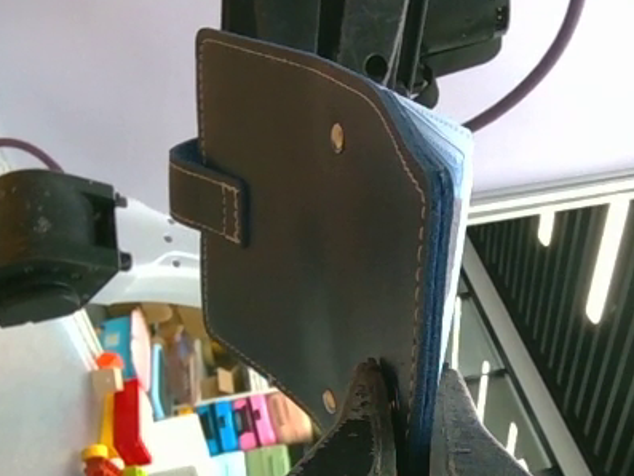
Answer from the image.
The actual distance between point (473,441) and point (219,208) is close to 11 cm.
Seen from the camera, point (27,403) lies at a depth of 70 cm.
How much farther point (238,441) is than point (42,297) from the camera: 368 cm.
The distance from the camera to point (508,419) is 391 cm.
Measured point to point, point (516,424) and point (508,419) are 6 cm apart.
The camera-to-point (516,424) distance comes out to 388 cm.
